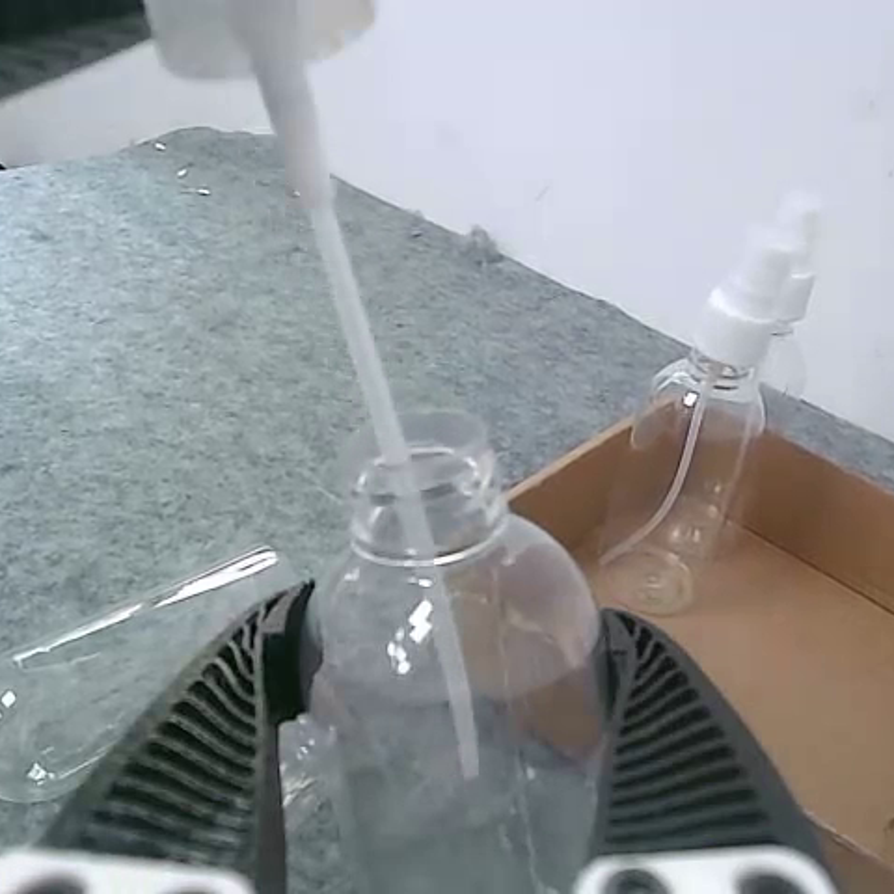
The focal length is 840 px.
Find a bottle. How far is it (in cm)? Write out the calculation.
Position in the image: (423, 827)
Opposite edges: (323, 652), (596, 652)
Size in pixels = 596 - 323 = 273 px
Actual size ≈ 3.8 cm
Distance = focal length × actual size / size in pixels = 840 × 3.8 / 273 = 11.7 cm
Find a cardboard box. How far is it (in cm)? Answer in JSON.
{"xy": [866, 632], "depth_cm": 33.0}
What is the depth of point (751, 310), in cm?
25.6
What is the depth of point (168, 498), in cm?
34.4
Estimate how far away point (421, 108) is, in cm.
58.2
